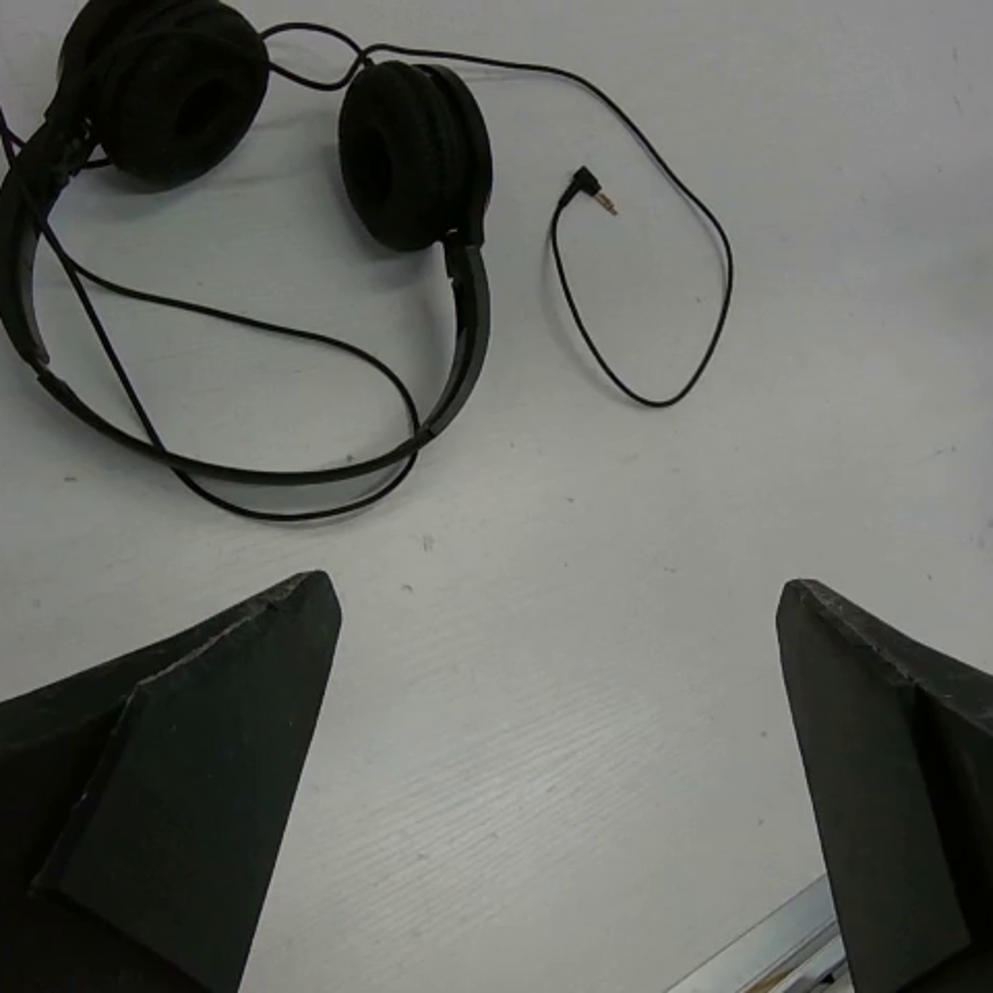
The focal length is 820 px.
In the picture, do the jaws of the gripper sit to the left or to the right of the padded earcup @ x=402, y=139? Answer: right
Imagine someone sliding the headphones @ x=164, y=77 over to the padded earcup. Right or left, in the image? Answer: right
